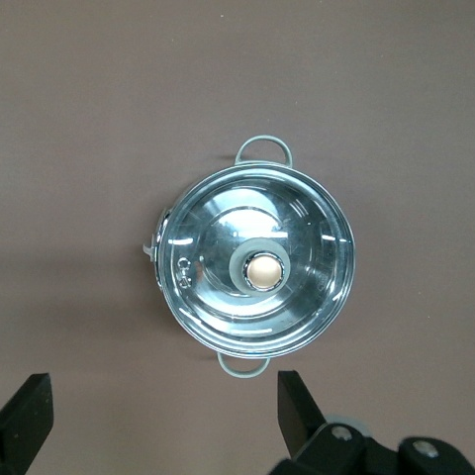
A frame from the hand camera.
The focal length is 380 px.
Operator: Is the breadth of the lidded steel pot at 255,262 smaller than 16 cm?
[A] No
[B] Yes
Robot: A
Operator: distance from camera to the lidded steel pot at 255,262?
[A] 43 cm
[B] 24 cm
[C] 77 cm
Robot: A
